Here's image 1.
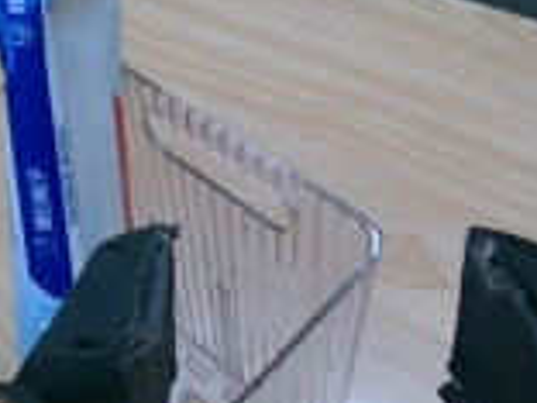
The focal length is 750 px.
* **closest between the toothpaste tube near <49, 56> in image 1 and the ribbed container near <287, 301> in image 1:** The toothpaste tube
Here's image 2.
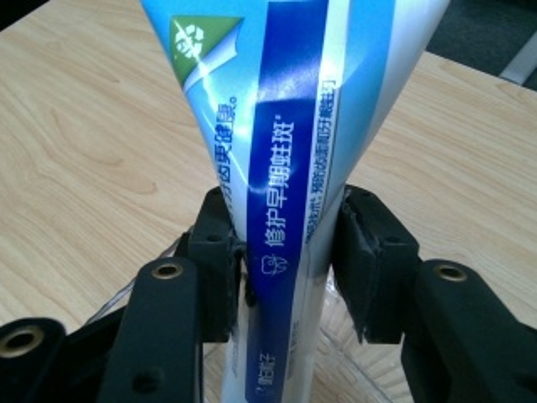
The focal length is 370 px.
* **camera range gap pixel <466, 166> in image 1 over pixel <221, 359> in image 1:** 6.4 centimeters
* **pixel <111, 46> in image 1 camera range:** 17.8 centimeters
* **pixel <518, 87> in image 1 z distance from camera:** 35.7 centimeters
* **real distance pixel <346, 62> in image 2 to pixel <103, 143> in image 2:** 26.6 centimeters
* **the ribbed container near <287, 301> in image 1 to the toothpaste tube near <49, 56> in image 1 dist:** 8.9 centimeters
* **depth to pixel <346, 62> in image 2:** 6.8 centimeters
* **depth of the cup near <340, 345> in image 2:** 20.0 centimeters
